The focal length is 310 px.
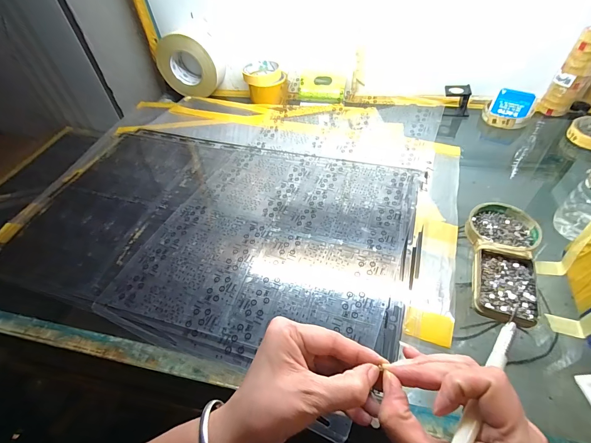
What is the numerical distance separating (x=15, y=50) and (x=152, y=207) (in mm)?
882

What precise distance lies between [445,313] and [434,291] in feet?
0.089

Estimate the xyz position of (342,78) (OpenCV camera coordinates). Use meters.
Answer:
(0.102, -0.306, 0.655)

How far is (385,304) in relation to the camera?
0.347m

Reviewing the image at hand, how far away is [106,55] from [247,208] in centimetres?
75.2

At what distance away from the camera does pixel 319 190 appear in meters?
0.483

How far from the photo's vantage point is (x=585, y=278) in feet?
1.107

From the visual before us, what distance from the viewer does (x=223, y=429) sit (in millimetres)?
207

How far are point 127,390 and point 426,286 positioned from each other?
67.0cm

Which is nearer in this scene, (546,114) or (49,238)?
(49,238)

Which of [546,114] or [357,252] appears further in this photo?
[546,114]

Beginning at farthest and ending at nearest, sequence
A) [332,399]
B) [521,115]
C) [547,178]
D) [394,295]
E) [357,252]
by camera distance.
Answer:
[547,178]
[521,115]
[357,252]
[394,295]
[332,399]

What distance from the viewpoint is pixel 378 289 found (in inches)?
14.15

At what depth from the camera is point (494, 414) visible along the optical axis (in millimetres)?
167

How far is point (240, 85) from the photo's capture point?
0.779 metres

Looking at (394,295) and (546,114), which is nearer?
(394,295)

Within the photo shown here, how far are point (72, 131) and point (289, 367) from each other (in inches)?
48.30

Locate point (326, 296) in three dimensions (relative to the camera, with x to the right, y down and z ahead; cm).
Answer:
(3.7, 8.8, 35.9)

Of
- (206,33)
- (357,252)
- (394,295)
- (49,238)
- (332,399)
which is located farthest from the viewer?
(206,33)

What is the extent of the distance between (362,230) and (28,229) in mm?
512

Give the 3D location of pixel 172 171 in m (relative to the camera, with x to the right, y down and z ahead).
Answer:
(-0.218, -0.089, 0.542)

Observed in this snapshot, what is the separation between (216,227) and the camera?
0.443 meters

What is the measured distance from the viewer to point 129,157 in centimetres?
58.0
